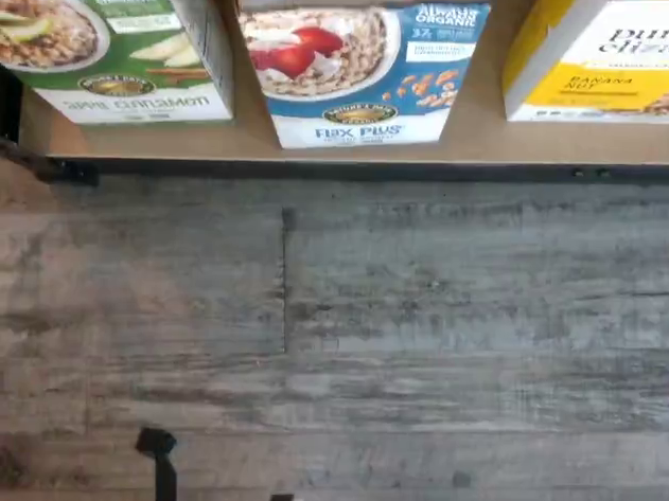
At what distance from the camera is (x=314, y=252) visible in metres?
0.581

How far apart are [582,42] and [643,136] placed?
18.3cm

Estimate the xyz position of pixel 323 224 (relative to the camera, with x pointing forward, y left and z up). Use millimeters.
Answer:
(583, 10, 24)

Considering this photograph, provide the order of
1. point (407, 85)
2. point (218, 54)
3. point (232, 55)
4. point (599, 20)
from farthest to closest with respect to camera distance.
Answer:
point (232, 55) → point (218, 54) → point (407, 85) → point (599, 20)

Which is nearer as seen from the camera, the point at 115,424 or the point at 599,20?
the point at 599,20

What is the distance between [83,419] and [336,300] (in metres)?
0.250

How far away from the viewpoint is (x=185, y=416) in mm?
572

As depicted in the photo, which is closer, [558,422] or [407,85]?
[407,85]

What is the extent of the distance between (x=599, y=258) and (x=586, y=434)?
0.155 m

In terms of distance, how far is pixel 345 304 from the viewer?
0.575m

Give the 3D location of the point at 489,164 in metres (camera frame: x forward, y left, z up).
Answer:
(0.513, -0.124, 0.069)

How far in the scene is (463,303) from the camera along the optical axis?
1.874 feet

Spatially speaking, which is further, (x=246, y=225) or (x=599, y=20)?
(x=246, y=225)

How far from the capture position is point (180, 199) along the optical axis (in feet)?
1.940

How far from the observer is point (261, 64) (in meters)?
0.359

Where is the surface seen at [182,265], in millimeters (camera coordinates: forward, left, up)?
(585, 138, -14)

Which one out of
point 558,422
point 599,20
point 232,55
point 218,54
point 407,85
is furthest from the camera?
point 558,422

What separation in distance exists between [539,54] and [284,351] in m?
0.321

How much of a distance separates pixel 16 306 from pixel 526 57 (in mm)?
482

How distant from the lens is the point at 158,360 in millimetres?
578

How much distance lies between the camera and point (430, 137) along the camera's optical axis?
0.490m

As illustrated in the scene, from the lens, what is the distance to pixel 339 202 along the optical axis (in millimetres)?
584

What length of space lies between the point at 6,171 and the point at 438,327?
0.422 m
